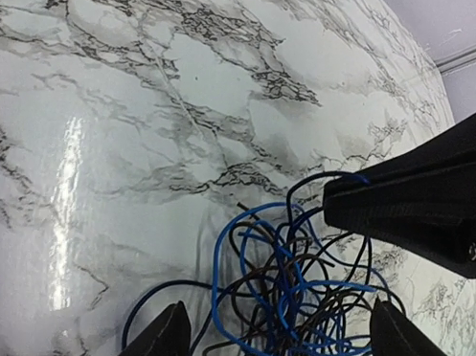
**How far would my fingertips travel in a straight line to get to the knot at pixel column 284, row 299? Use a full sentence.**
The knot at pixel column 284, row 299 sits 0.047 m from the gripper's fingertips.

